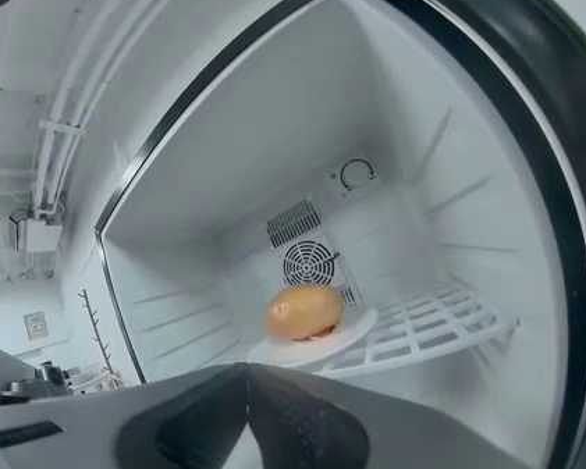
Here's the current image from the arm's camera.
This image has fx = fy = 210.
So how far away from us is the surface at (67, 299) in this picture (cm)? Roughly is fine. Approximately 201 centimetres
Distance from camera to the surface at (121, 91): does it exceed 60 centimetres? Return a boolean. True
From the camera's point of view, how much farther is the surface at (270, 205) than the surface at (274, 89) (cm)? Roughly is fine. Approximately 19 centimetres
